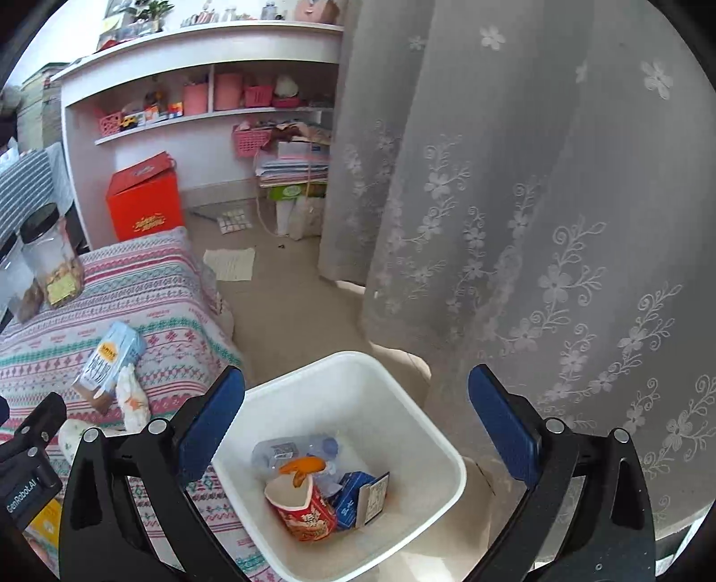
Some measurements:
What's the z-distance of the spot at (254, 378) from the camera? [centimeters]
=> 56.4 cm.
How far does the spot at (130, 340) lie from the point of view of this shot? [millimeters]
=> 246 mm.
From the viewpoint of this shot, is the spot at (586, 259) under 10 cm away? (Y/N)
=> N.
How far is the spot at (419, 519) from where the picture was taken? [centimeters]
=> 21.9 cm.
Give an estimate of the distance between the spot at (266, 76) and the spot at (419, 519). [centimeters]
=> 127.9 cm.
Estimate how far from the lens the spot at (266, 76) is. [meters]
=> 0.772 m.
